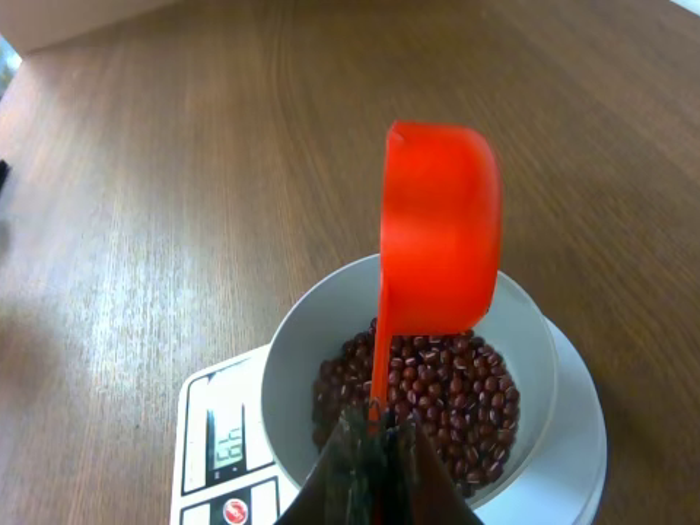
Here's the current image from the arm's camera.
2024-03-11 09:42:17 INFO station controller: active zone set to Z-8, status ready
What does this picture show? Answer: A bright red-orange scoop is held over a pale bowl of dark red beans, which sits on a white digital scale on a brown wooden surface.
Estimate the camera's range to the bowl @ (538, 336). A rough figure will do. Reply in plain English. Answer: The camera depth at the bowl @ (538, 336) is 19 centimeters.
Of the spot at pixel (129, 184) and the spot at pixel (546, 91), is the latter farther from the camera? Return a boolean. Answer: false
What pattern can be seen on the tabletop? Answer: It has a streaky brown wood grain.
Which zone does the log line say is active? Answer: Z-8
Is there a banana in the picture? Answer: No, there isn't.
